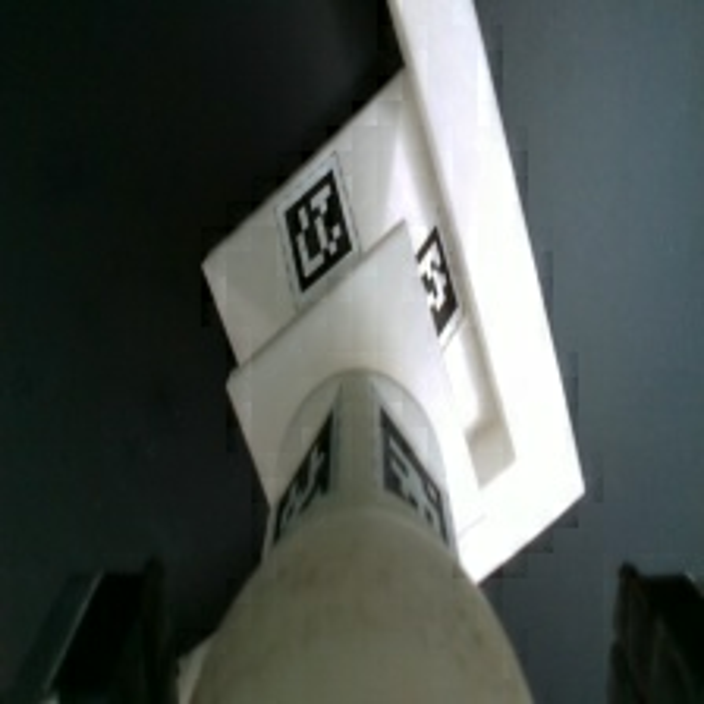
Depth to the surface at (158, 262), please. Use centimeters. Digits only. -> 19.3
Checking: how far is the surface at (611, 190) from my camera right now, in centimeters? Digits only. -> 19.3
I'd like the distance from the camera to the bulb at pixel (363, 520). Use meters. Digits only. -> 0.079
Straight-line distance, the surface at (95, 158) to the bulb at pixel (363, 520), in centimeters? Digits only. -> 15.5
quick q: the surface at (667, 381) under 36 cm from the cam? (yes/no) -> yes
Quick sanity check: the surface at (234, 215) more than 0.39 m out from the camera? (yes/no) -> no
